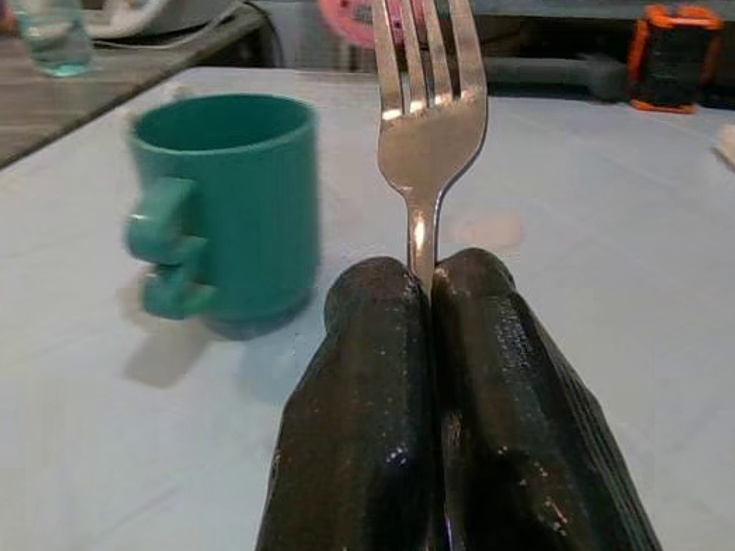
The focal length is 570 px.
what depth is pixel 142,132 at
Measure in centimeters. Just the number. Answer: 23.8
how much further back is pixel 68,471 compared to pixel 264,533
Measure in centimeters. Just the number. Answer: 15.1
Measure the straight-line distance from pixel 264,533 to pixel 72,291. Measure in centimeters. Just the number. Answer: 28.3
